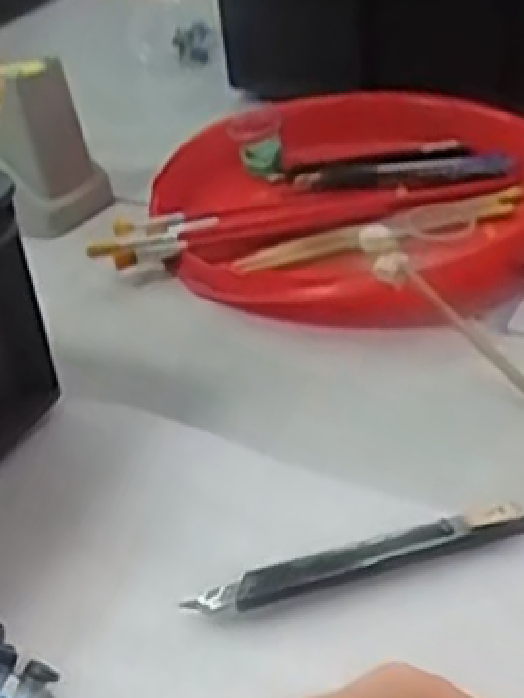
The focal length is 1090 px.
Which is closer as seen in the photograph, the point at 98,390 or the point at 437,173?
the point at 98,390

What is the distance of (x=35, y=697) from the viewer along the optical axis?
343mm

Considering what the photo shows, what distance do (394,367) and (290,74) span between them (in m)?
0.400

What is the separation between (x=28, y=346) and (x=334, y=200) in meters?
0.247

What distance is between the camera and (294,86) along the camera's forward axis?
0.904 metres

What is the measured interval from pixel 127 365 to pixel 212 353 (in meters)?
0.046

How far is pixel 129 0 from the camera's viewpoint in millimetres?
1021

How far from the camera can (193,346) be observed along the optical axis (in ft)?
1.974

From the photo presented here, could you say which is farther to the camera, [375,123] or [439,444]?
[375,123]

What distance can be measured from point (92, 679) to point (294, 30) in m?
0.601

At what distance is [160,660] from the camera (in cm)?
40.2

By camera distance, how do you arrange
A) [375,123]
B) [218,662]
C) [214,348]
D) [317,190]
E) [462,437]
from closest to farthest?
[218,662]
[462,437]
[214,348]
[317,190]
[375,123]

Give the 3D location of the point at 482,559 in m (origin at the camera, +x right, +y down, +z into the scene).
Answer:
(0.087, 0.083, 0.423)

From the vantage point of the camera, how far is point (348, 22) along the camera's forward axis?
823mm

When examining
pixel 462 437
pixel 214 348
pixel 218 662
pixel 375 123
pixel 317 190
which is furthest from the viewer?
pixel 375 123

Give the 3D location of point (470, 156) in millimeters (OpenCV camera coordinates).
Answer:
(138, -127, 734)

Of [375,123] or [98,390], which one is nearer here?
[98,390]

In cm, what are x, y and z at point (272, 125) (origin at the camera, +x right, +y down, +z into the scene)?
(0.8, -15.6, 78.6)

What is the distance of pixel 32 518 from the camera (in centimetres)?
49.1

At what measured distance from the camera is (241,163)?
30.13 inches

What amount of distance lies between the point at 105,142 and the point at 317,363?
1.402ft

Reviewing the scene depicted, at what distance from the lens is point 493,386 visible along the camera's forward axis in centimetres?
53.5

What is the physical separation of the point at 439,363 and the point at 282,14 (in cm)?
40.7
